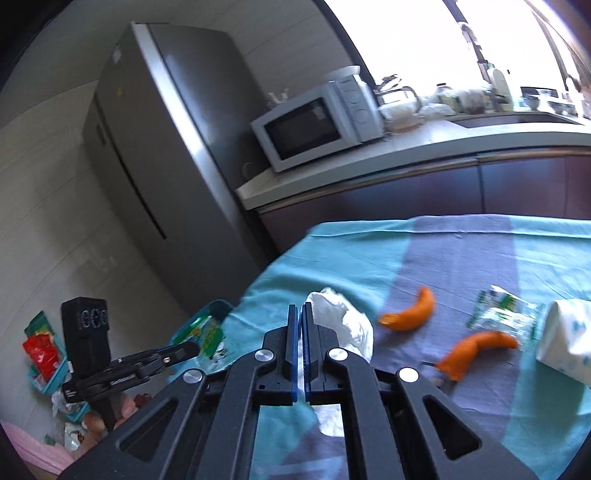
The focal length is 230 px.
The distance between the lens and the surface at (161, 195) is eighty-one centimetres.
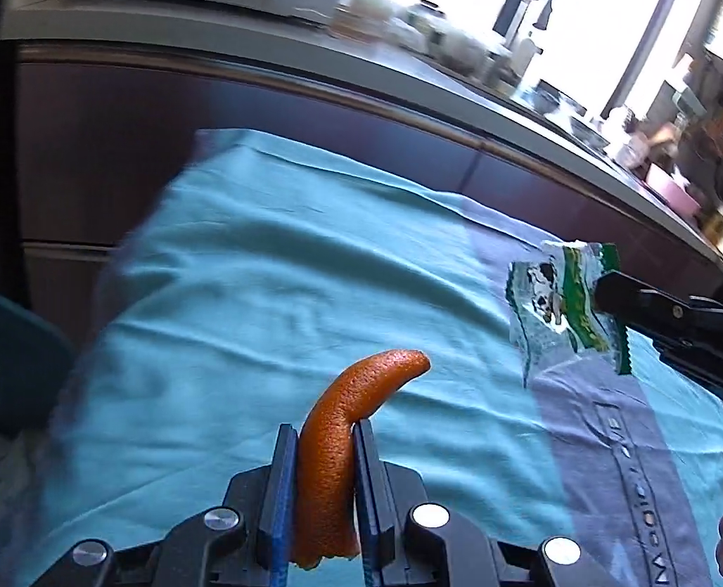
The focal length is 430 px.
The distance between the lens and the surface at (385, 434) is nineteen centimetres.
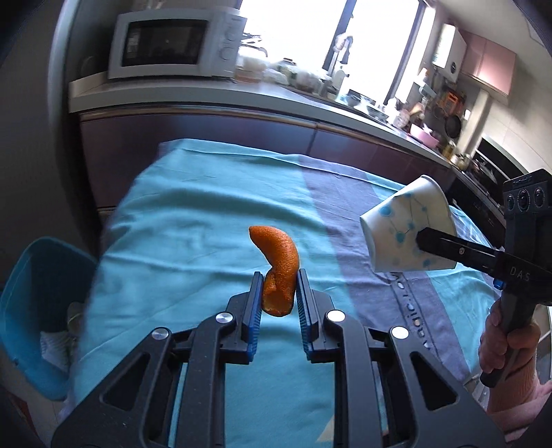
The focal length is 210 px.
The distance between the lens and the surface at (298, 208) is twenty-eight centimetres.
